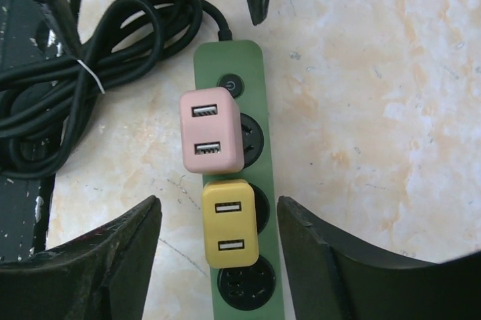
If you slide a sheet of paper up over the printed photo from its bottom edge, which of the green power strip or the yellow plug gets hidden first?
the yellow plug

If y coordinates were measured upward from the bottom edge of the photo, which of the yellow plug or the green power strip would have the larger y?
the green power strip

